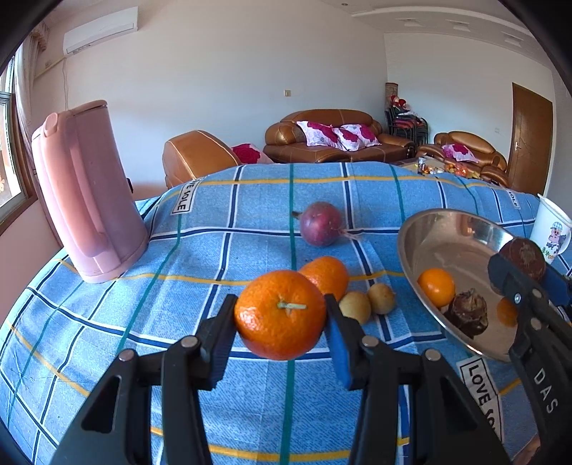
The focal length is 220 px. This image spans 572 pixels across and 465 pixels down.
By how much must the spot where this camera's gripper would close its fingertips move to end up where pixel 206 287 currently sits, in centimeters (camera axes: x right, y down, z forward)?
(-7.4, 0.9, 8.1)

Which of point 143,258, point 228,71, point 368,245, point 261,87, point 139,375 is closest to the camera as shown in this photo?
point 139,375

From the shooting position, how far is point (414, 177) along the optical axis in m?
0.27

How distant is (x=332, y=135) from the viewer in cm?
215.1

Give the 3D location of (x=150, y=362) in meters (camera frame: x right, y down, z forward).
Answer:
(-0.050, 0.046, 0.065)

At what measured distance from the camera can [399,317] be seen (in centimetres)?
16.0

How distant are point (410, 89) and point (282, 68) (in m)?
2.65

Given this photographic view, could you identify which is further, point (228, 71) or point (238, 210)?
point (228, 71)

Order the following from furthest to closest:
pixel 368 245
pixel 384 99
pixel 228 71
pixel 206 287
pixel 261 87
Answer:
pixel 384 99 > pixel 261 87 > pixel 228 71 > pixel 368 245 > pixel 206 287

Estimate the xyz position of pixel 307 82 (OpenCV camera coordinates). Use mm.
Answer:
(381, -2182, 2332)

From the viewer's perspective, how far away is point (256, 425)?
105 mm

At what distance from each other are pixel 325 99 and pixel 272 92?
0.89 metres

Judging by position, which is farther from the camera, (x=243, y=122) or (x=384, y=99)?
(x=384, y=99)

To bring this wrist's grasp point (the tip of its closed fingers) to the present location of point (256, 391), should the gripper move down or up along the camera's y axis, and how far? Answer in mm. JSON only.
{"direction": "down", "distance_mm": 67}

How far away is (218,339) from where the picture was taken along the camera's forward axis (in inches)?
3.13

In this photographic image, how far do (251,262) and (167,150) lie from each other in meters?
1.46

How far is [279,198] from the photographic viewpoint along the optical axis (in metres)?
0.29

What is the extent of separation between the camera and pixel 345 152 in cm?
209.1

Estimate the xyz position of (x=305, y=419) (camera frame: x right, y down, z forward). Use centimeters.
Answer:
(1.6, 11.2, 10.7)

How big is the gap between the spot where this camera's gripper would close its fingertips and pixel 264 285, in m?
0.04

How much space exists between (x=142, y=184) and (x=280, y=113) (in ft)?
5.92

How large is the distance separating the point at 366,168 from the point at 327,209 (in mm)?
124

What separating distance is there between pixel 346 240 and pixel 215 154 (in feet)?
3.44

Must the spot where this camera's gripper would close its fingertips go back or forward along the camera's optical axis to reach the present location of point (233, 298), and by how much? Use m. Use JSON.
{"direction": "back", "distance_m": 0.023}

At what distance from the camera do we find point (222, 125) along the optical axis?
6.828 ft

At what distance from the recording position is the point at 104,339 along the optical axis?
0.15 m

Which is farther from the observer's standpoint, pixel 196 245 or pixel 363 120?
pixel 363 120
